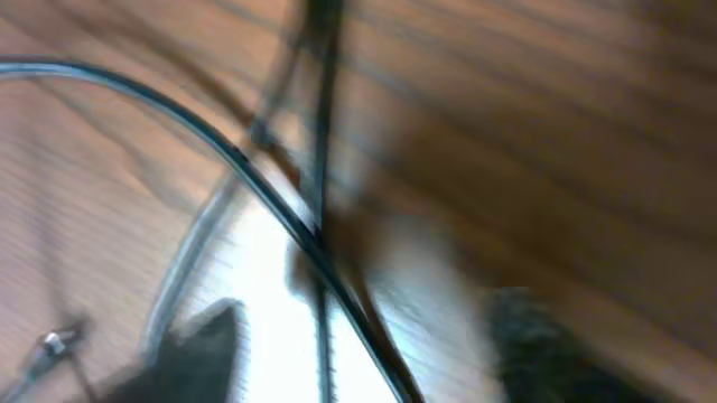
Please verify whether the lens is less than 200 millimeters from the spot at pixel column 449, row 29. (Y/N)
Y.
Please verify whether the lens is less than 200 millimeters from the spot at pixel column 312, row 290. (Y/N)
Y.
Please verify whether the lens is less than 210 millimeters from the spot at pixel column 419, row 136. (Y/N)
Y.
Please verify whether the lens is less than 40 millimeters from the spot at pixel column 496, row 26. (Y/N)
N.
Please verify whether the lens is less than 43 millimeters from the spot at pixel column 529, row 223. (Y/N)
N.
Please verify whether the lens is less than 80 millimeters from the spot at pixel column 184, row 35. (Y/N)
N.
